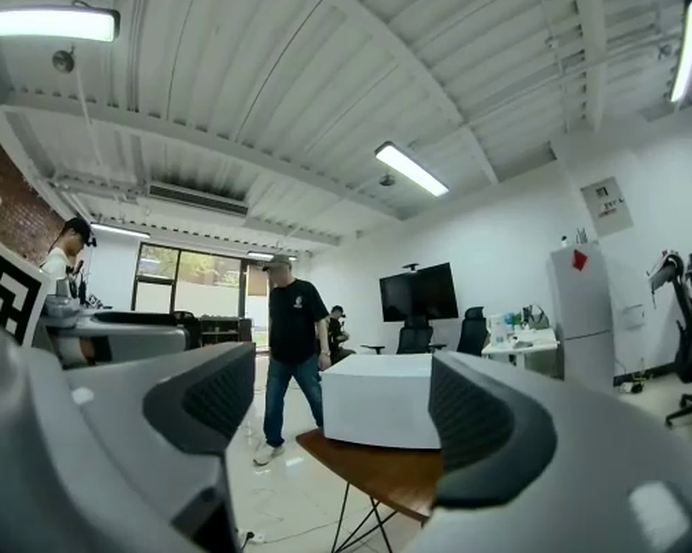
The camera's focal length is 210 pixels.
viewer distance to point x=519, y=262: 260.4 cm.
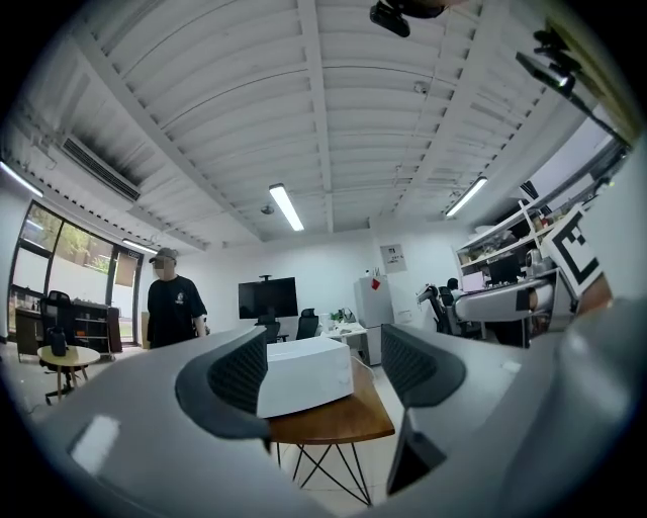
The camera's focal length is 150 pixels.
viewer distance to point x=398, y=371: 6.3 cm.
